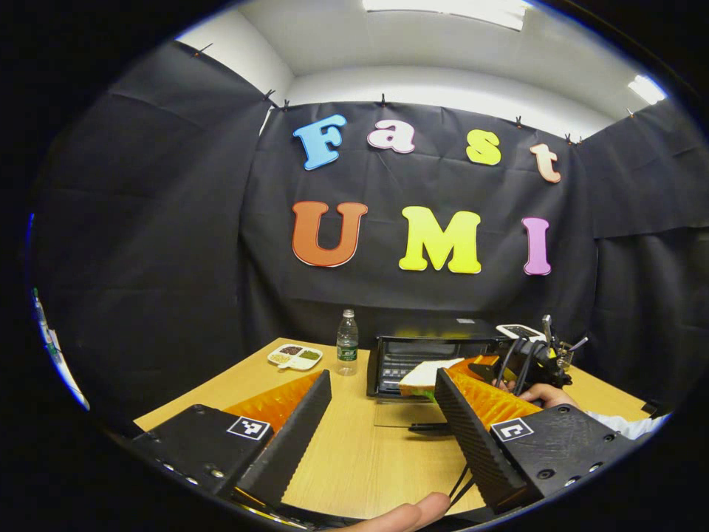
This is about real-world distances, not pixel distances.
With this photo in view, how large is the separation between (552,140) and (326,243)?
1.402m

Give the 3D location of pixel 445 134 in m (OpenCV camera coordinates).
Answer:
(0.405, -0.717, 0.900)

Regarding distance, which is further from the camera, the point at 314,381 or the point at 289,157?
the point at 289,157

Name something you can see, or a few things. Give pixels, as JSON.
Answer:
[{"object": "clear plastic water bottle", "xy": [347, 343]}, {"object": "light wooden table", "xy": [362, 458]}]

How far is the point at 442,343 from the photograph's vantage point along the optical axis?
0.437m

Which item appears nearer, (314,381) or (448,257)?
(314,381)

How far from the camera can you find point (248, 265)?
36.41 inches

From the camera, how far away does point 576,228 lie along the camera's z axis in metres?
0.726

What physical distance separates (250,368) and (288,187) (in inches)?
30.89

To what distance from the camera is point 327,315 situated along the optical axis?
882mm

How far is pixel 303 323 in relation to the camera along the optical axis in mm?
892

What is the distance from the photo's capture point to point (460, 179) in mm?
882

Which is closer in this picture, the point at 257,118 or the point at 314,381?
the point at 314,381

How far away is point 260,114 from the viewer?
846mm

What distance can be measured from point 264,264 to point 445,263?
2.362 ft

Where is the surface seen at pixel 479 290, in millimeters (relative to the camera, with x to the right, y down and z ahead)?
(485, 107, 823)

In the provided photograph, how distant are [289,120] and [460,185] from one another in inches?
35.90

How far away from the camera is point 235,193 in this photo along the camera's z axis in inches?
32.84
